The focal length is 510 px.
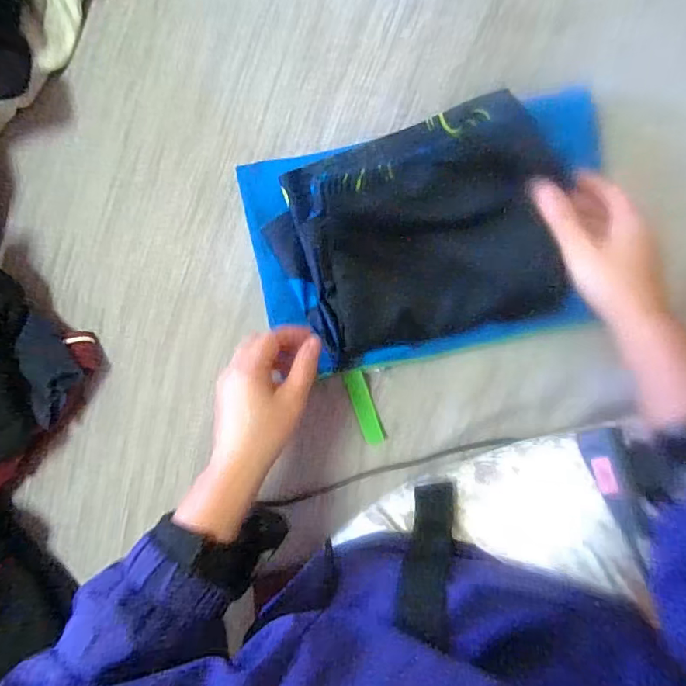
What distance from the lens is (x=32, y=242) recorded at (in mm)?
526

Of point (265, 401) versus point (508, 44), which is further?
point (508, 44)

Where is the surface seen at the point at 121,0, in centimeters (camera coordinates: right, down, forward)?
(-21.9, -33.8, 50.5)

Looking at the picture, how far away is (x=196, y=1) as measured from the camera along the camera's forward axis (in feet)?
1.604

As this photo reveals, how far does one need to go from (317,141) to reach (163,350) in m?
0.253

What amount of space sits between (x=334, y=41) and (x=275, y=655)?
48.3 centimetres

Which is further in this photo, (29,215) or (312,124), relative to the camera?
(29,215)

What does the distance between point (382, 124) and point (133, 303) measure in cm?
29.9

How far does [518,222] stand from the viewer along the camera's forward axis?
402mm

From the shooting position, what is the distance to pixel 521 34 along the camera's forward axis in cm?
45.5

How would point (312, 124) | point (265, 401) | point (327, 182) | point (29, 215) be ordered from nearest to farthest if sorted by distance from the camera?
1. point (265, 401)
2. point (327, 182)
3. point (312, 124)
4. point (29, 215)

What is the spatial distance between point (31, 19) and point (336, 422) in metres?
0.489

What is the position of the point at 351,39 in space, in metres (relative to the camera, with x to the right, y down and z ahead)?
(0.007, -0.275, 0.464)

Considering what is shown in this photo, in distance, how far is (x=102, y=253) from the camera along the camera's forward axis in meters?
0.515

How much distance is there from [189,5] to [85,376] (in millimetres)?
379

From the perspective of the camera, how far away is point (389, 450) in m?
0.510

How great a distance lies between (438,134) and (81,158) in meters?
0.355

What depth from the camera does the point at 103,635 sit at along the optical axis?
31.4 centimetres

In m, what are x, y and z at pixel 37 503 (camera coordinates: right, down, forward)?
(-0.326, 0.171, 0.545)

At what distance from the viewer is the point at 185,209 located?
50.0 cm

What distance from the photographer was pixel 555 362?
0.474m

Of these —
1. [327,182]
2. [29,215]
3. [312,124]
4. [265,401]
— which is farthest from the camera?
[29,215]
